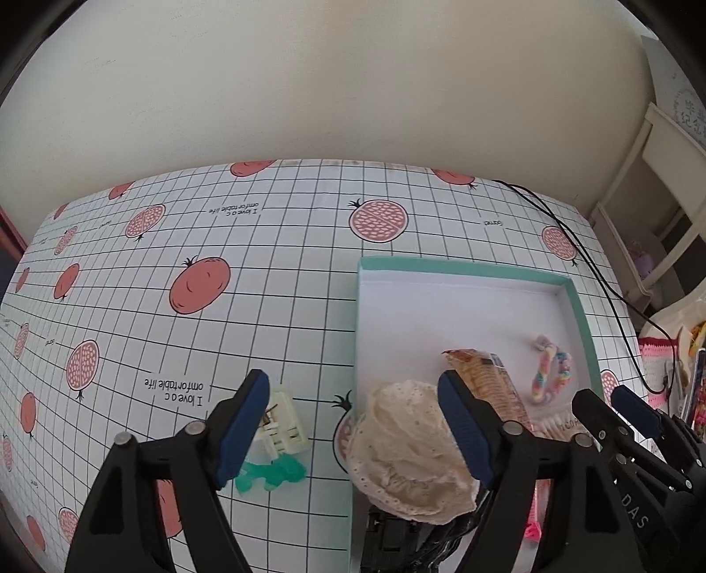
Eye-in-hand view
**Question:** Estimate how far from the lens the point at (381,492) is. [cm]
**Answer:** Roughly 12.1 cm.

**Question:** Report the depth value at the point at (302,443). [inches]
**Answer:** Depth: 6.0 in.

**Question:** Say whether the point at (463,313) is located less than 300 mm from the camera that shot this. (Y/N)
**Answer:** Y

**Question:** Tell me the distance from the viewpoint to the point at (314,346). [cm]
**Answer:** The depth is 20.8 cm.

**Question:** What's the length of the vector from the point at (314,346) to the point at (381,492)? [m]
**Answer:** Best guess: 0.120 m.

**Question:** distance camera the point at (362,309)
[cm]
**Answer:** Estimated at 22.0 cm.

